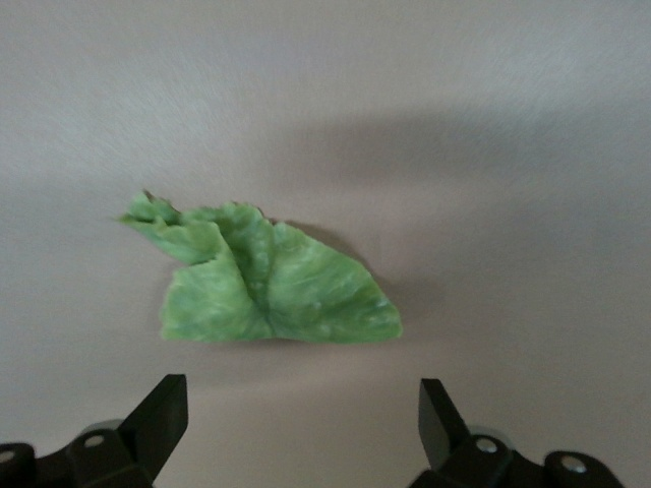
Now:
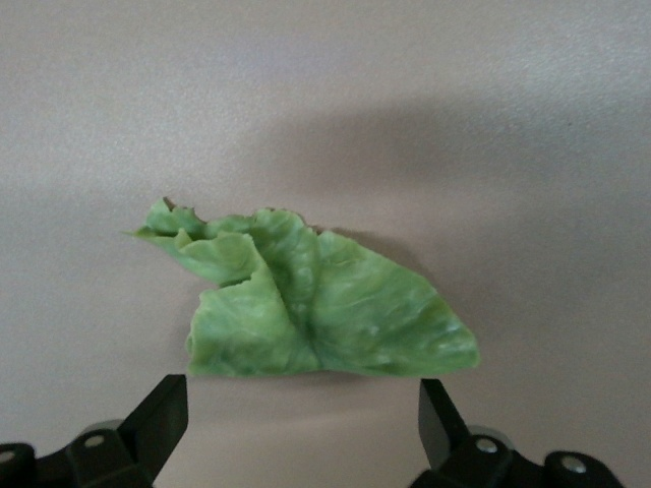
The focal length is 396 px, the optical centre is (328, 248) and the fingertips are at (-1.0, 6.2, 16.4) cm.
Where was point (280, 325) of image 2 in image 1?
[239, 297]
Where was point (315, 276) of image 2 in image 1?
[270, 259]
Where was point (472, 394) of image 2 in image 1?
[398, 360]
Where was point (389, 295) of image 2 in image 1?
[330, 276]
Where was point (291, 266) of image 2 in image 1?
[251, 251]
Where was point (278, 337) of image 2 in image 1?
[238, 307]
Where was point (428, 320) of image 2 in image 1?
[362, 298]
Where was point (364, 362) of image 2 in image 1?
[309, 331]
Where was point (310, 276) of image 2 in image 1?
[266, 259]
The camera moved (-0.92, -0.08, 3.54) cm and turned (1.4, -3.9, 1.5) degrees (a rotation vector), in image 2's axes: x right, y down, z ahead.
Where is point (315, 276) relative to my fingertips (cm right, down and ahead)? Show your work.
Same point in image 1: (270, 259)
Lens distortion: small
Corrected for the turn = (270, 259) rotated by (-1.4, 3.9, -1.5) degrees = (298, 270)
Disparity in x = 298 − 315 = -17 px
Pixels from centre = 298 − 328 = -30 px
Depth = (focal length × move right − pixels from centre × move ahead) ÷ disparity = (396 × (-0.92) − (-30) × 3.54) ÷ (-17) = (-364.32 − (-106.2)) ÷ (-17) = -258.12 ÷ (-17) = 15.2 cm
Right of the camera = (x − centre x) × depth ÷ focal length = (315 − 328) × 15.2 ÷ 396 = -0.5 cm
Down from the camera = (y − centre y) × depth ÷ focal length = (276 − 248) × 15.2 ÷ 396 = 1.1 cm
Offset = (right, down, depth) − fingertips = (-0.5, 1.1, 15.2) − (-1.0, 6.2, 16.4) = (0.5, -5.1, -1.2) cm
Between the fingers? no
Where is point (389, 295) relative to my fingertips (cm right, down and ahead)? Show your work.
Same point in image 1: (330, 276)
Lens distortion: small
Corrected for the turn = (330, 276) rotated by (-1.4, 3.9, -1.5) degrees = (358, 285)
Disparity in x = 358 − 389 = -31 px
Pixels from centre = 358 − 328 = 30 px
Depth = (focal length × move right − pixels from centre × move ahead) ÷ disparity = (396 × (-0.92) − 30 × 3.54) ÷ (-31) = (-364.32 − 106.2) ÷ (-31) = -470.52 ÷ (-31) = 15.2 cm
Right of the camera = (x − centre x) × depth ÷ focal length = (389 − 328) × 15.2 ÷ 396 = 2.3 cm
Down from the camera = (y − centre y) × depth ÷ focal length = (295 − 248) × 15.2 ÷ 396 = 1.8 cm
Offset = (right, down, depth) − fingertips = (2.3, 1.8, 15.2) − (-1.0, 6.2, 16.4) = (3.3, -4.4, -1.2) cm
Between the fingers? no
